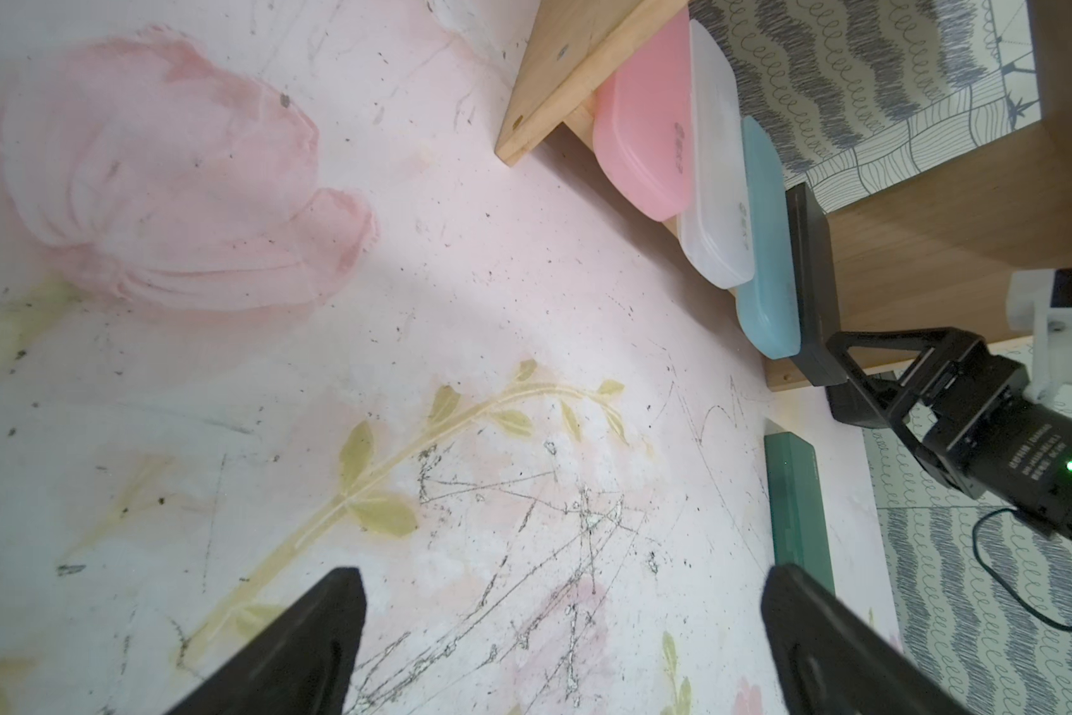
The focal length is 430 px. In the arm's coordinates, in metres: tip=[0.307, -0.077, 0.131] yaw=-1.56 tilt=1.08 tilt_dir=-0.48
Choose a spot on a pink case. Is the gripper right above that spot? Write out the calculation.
Pink case: at (641, 128)
Spot straight below the gripper: (377, 574)
Gap right in the image ≈ 0.074 m
Gap up in the image ≈ 0.211 m
Image right, in the arm's axes = (cos(yaw), sin(yaw)) = (cos(-1.56), sin(-1.56)) = (0.011, -1.000)
Image up, in the arm's axes = (-sin(yaw), cos(yaw)) = (1.000, 0.011)
Move = gap right * image right + gap up * image up = 0.074 * (0.011, -1.000) + 0.211 * (1.000, 0.011) = (0.212, -0.072) m
New position = tip + move = (0.307, -0.077) + (0.212, -0.072) = (0.519, -0.149) m
Length of the move = sqrt(0.212^2 + (-0.072)^2) = 0.224 m
Lined up (within 0.02 m)? 0.224 >= 0.02, so no
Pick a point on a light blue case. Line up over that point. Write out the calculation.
Light blue case: at (768, 305)
Spot straight below the gripper: (377, 574)
Gap right in the image ≈ 0.222 m
Gap up in the image ≈ 0.164 m
Image right, in the arm's axes = (cos(yaw), sin(yaw)) = (cos(-1.56), sin(-1.56)) = (0.011, -1.000)
Image up, in the arm's axes = (-sin(yaw), cos(yaw)) = (1.000, 0.011)
Move = gap right * image right + gap up * image up = 0.222 * (0.011, -1.000) + 0.164 * (1.000, 0.011) = (0.166, -0.220) m
New position = tip + move = (0.307, -0.077) + (0.166, -0.220) = (0.473, -0.297) m
Length of the move = sqrt(0.166^2 + (-0.220)^2) = 0.276 m
Lined up before moving (within 0.02 m)? 0.276 >= 0.02, so no
